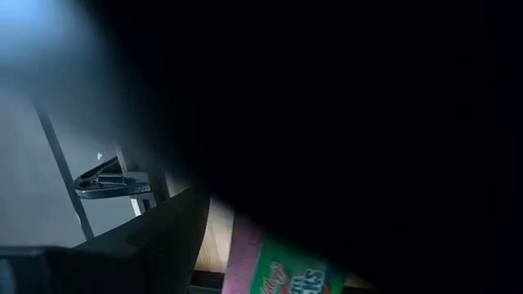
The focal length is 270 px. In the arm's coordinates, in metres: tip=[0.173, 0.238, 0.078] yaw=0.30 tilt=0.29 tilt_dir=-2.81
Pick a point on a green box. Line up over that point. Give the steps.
Green box: pixel (281, 273)
Spot straight below the gripper: (287, 195)
Offset right in the picture ≈ 0.006 m (measured parallel to the ground, though from here the point appears left of the landing spot)
Offset up in the picture ≈ -0.009 m
Picture right, in the arm's axes = (cos(yaw), sin(yaw)) = (cos(0.30), sin(0.30)) = (0.955, 0.296)
Picture up, in the arm's axes = (-sin(yaw), cos(yaw)) = (-0.296, 0.955)
Move = offset right × picture right + offset up × picture up = 0.006 × (0.955, 0.296) + (-0.009) × (-0.296, 0.955) = (0.008, -0.007) m
New position = tip + move = (0.173, 0.238) + (0.008, -0.007) = (0.181, 0.231) m
Length of the move = √(0.008² + (-0.007)²) = 0.011 m
Already lined up (within 0.02 m)? 0.011 < 0.02, so yes
